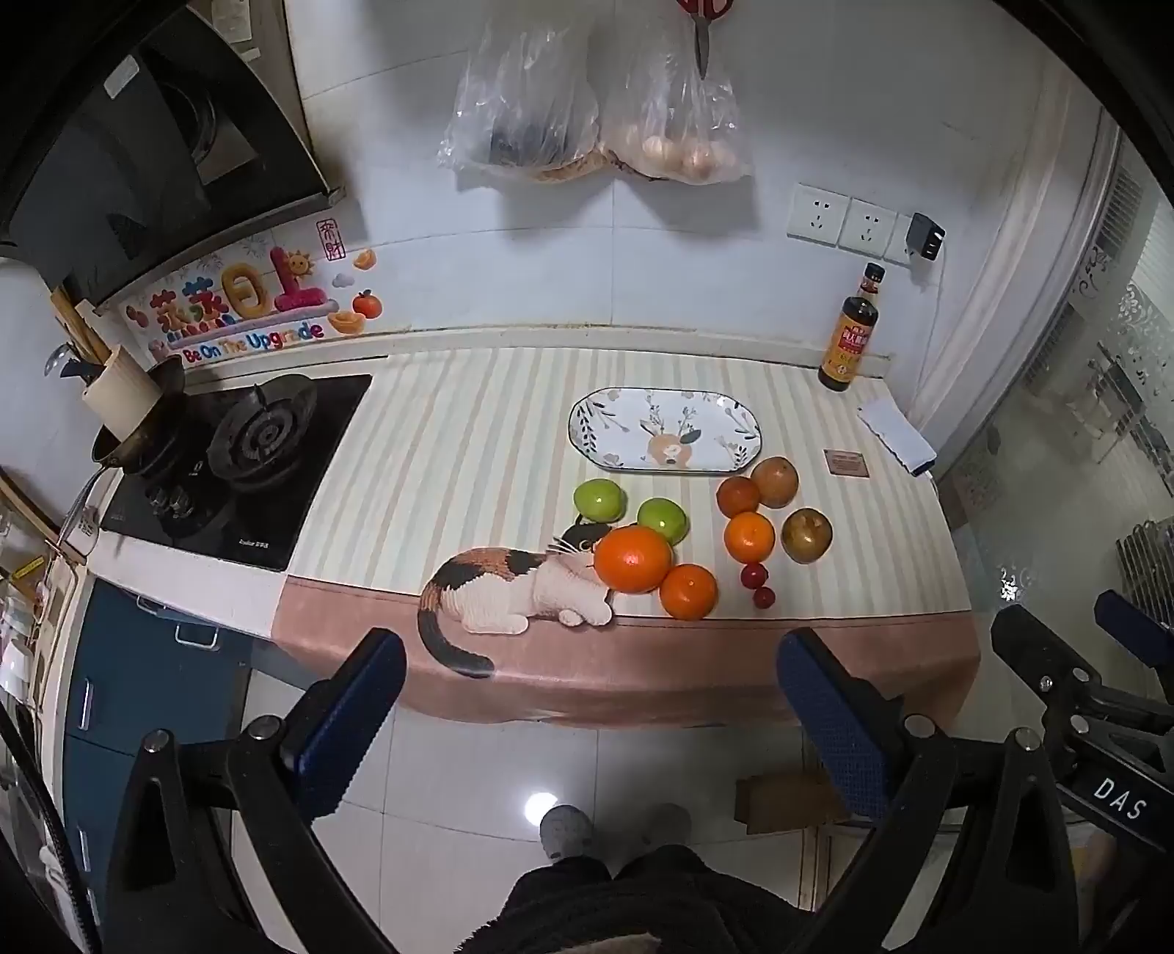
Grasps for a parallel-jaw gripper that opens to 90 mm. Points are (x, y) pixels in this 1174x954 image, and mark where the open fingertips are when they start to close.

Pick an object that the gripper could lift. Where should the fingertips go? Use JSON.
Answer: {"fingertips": [[568, 508], [629, 508]]}

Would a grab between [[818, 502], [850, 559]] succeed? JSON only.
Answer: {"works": false, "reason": "misses"}

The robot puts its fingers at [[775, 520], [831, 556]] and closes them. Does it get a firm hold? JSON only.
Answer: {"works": true}

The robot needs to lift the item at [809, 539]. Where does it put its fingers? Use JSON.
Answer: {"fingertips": [[778, 518], [829, 559]]}

